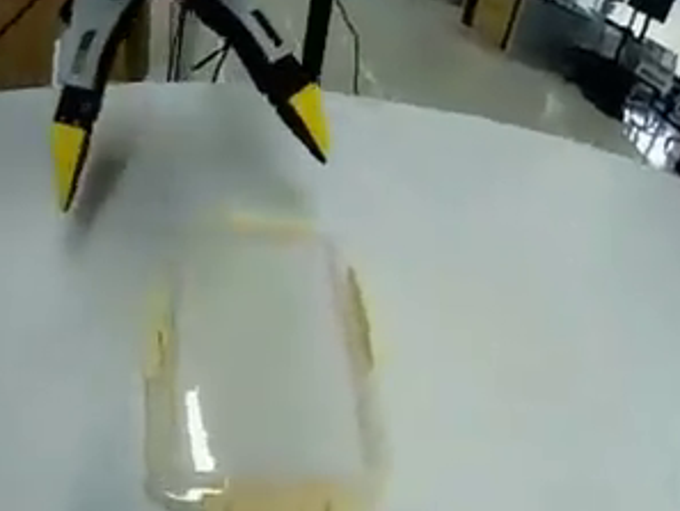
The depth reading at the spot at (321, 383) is 23.1 cm.
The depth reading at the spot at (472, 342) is 27.8 cm.
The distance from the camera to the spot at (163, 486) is 17.2 cm.
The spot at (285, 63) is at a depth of 26.7 cm.
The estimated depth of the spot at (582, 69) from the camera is 433.2 cm.
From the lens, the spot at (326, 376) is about 23.5 cm away.
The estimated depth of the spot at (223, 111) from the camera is 43.5 cm.
